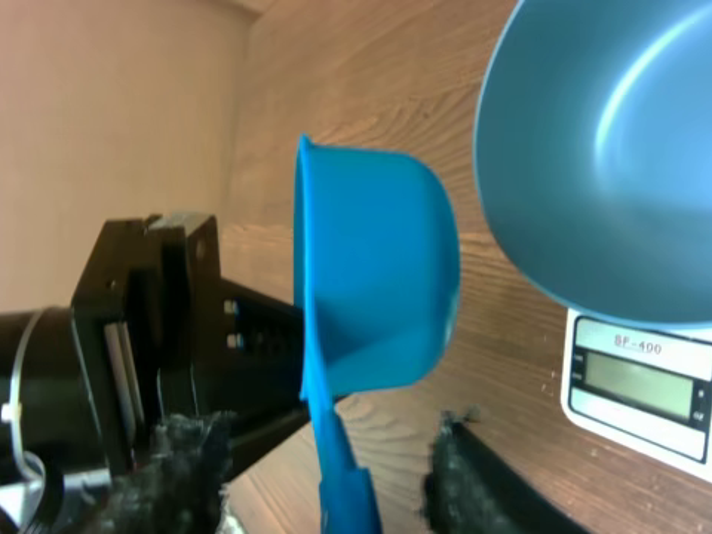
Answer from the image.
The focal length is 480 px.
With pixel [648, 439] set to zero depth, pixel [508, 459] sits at 3.2 inches.
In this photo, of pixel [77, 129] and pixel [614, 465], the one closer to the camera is pixel [614, 465].
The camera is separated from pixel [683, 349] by 8.9 inches.
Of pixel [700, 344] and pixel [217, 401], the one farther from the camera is pixel [700, 344].
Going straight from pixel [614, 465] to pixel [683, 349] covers 3.2 inches.
